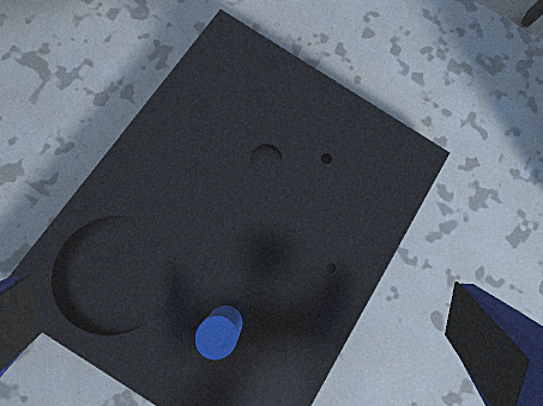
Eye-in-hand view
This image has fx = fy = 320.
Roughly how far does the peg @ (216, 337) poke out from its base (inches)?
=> 1
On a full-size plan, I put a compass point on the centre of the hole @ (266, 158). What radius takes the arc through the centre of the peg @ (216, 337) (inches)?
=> 3
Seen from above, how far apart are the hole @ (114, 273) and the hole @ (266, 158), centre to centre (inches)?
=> 3
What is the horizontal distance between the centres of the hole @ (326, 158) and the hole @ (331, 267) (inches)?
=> 2
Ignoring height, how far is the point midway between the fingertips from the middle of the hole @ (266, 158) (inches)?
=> 2
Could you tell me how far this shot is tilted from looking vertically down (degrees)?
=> 9
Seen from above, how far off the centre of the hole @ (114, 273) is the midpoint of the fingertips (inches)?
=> 2
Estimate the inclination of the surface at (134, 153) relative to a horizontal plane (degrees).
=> 0
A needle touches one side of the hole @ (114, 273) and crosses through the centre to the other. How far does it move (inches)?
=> 2
